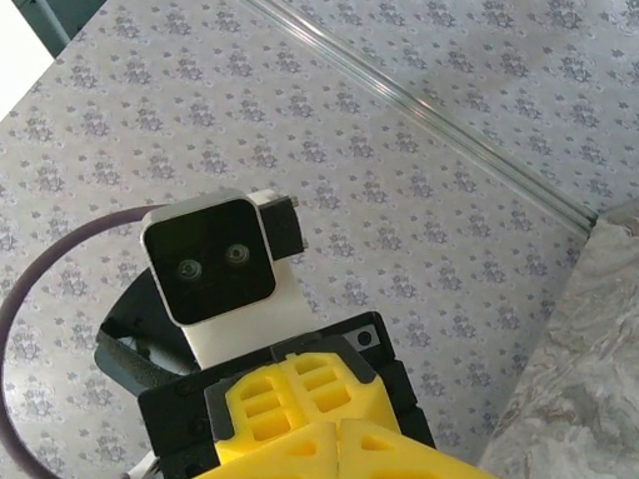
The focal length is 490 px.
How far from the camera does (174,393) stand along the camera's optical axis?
163mm

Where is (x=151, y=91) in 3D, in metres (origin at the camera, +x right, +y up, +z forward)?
(-0.283, 0.249, 0.842)

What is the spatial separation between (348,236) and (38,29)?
257.7 centimetres

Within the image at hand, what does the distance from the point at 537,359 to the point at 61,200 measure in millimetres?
792

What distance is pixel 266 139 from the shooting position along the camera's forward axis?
2.806ft

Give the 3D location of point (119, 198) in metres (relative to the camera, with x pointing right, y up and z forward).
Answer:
(-0.322, 0.066, 0.798)

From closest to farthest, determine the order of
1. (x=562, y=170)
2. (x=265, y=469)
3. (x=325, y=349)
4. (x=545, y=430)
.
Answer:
(x=265, y=469), (x=325, y=349), (x=545, y=430), (x=562, y=170)

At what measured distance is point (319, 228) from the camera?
32.97 inches

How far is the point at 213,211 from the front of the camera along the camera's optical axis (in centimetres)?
15.6

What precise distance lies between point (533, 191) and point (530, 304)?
0.680ft

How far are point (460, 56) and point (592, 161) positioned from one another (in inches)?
10.83

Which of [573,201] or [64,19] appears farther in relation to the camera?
[64,19]

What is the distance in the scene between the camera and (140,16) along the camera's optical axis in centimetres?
86.6

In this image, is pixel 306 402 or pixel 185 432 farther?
pixel 185 432

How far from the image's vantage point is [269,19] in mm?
900

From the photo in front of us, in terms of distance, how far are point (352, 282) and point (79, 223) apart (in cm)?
44.8

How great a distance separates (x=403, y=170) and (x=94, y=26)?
584 mm

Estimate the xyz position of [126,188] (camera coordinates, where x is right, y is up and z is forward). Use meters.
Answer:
(-0.312, 0.083, 0.803)

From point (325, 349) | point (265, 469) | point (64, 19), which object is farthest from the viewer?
point (64, 19)

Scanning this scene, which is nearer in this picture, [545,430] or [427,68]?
[545,430]

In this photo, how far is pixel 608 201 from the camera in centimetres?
82.7

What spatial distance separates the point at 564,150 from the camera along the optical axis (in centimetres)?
80.7

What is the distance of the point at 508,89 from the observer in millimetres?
795
